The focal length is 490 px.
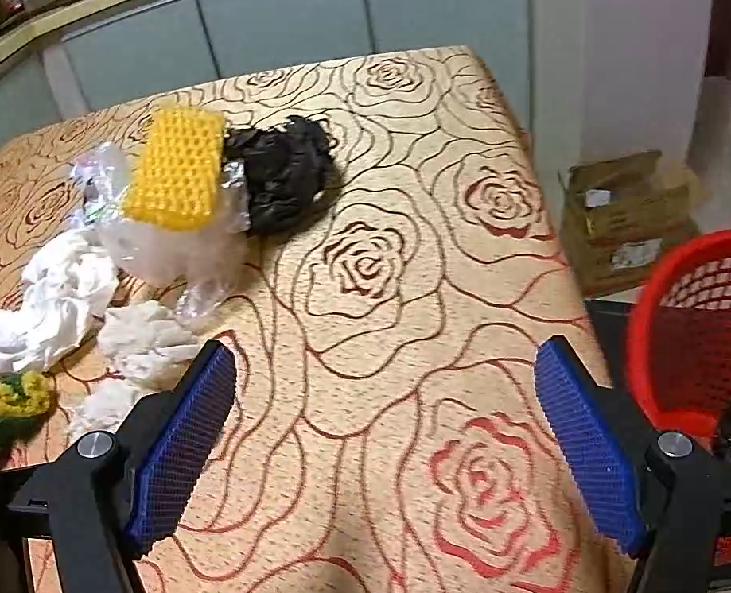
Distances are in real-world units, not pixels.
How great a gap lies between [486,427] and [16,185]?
0.54m

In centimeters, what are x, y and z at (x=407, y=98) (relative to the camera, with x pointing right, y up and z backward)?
(3.7, 17.3, -40.5)

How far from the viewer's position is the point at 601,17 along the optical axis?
71.9cm

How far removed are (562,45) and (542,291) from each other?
86.9 centimetres

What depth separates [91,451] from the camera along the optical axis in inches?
2.97

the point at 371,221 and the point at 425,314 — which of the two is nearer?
the point at 425,314

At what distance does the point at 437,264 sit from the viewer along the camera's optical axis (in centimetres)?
26.7

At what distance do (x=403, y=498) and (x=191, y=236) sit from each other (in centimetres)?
15.9

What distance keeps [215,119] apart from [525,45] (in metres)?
1.02

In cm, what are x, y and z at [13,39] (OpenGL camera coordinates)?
(-79.9, 52.7, -76.3)

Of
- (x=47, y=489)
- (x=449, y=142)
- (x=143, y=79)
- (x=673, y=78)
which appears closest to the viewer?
(x=47, y=489)

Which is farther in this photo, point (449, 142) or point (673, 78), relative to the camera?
point (673, 78)

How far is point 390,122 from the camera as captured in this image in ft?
1.25

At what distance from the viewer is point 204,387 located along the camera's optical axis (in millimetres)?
101

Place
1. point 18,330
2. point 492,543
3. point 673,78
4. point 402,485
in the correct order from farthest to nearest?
point 673,78 → point 18,330 → point 402,485 → point 492,543

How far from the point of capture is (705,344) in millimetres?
296

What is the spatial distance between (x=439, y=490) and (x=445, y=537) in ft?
0.07

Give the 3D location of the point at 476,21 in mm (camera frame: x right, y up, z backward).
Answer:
(252, 618, -961)

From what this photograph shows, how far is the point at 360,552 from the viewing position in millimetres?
171

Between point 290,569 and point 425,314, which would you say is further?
point 425,314

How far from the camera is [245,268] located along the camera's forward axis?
0.29 meters

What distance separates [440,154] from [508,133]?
0.190 ft

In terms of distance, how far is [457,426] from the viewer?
201 millimetres
